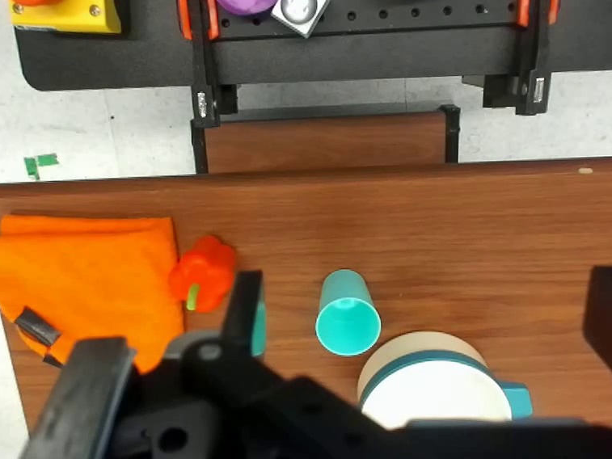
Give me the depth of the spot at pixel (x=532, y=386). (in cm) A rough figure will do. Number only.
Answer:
54
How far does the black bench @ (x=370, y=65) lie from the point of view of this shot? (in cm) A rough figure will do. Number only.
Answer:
49
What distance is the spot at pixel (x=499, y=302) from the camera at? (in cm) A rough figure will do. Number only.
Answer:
52
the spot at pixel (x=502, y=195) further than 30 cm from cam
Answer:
Yes
